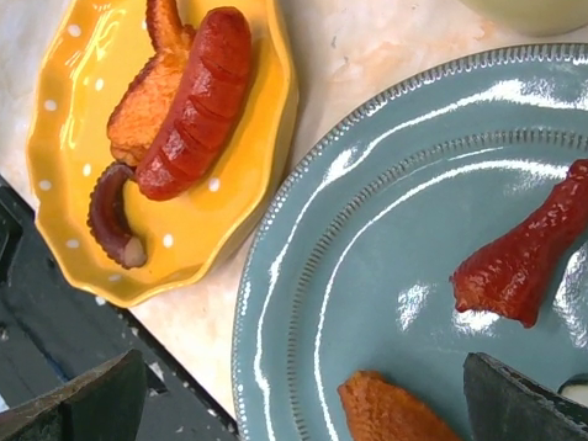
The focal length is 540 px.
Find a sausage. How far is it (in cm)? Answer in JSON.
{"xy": [195, 132], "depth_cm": 24.2}
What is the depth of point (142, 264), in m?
0.284
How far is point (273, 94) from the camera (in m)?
0.246
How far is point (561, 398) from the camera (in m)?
0.109
